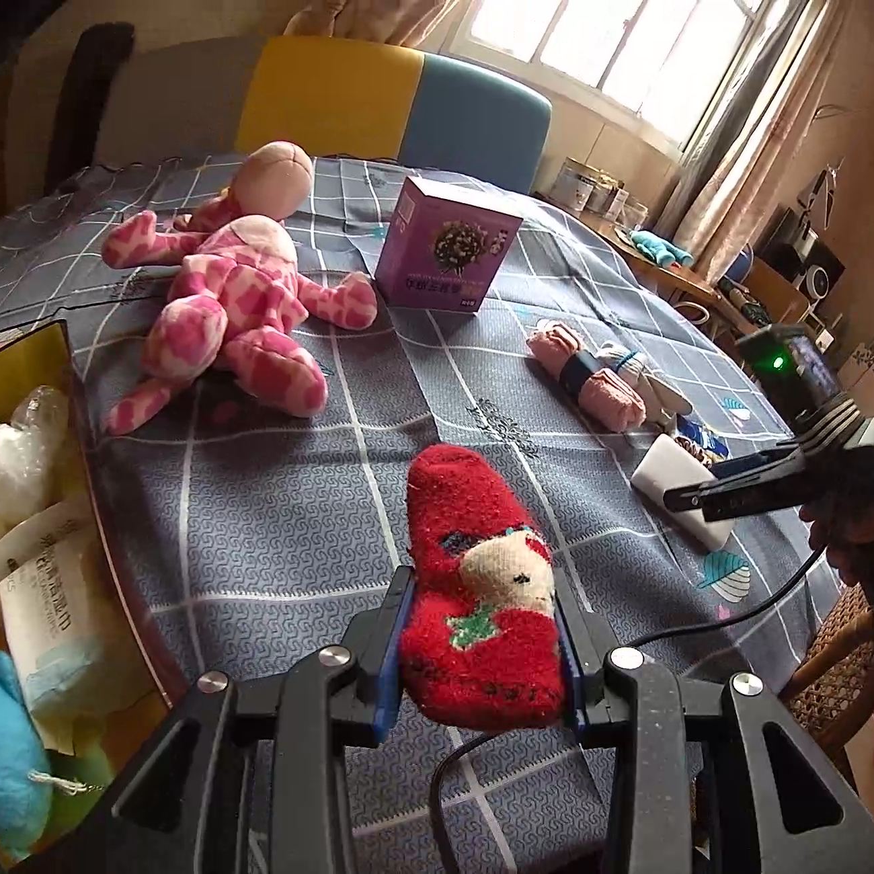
The real-world width of the red sock near (481,591) is close to 3.4 centimetres.
The red sock near (481,591) lies at roughly 9.4 centimetres from the camera.
Out of the grey checked tablecloth near (266,511) and the purple box near (444,251), the one further from the camera is the purple box.
